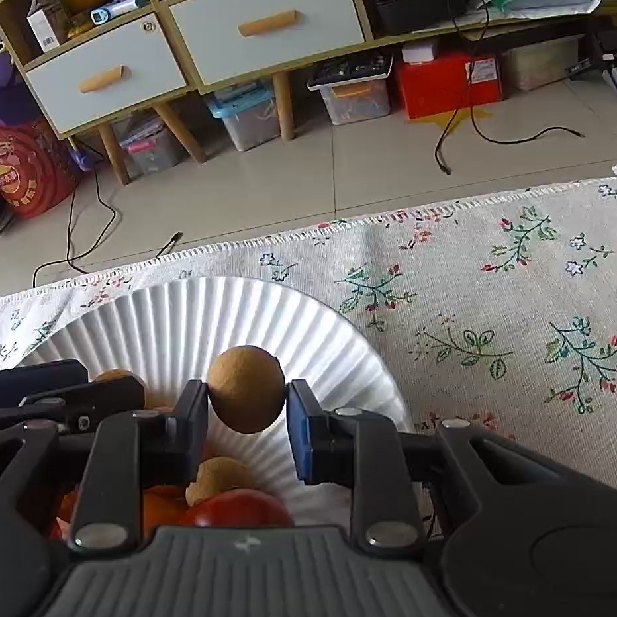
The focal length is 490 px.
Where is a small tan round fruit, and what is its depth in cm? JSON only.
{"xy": [247, 382], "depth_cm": 13.8}
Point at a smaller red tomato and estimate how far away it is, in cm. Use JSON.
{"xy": [243, 507], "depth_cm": 12.9}
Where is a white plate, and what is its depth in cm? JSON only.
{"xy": [167, 331], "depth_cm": 22.8}
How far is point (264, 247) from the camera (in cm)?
28.7
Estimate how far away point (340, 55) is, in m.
0.942
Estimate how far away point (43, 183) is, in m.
1.297
